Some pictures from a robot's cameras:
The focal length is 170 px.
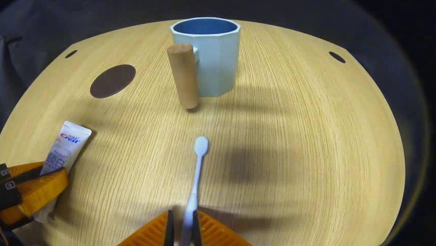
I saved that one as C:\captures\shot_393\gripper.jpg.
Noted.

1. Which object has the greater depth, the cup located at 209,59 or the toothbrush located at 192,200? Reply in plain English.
The cup, it's more distant.
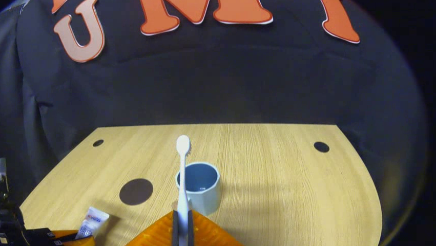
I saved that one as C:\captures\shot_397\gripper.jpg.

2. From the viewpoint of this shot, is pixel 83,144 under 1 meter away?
Yep.
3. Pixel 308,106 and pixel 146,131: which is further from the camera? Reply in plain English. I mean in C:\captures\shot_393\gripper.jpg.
It would be pixel 308,106.
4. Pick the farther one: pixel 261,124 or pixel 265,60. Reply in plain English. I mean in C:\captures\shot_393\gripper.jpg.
Pixel 265,60, by depth.
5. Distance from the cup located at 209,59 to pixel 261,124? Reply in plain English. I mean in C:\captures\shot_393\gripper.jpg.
Best guess: 0.105 meters.
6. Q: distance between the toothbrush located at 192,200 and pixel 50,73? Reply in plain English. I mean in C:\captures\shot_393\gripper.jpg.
approx 0.605 meters
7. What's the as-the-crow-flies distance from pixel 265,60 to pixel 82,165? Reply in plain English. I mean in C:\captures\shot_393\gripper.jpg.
roughly 0.354 meters
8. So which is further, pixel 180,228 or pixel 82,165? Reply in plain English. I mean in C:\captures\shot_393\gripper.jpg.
The farther one is pixel 82,165.
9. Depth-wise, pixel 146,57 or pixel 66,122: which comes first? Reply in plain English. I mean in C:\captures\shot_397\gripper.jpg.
pixel 146,57
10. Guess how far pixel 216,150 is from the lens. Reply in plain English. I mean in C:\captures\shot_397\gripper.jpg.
Estimated at 0.472 meters.
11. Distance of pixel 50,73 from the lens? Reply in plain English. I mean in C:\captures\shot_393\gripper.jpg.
About 0.295 meters.
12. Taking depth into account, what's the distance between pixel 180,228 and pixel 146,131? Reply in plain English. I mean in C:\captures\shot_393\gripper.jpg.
I get 0.133 meters.
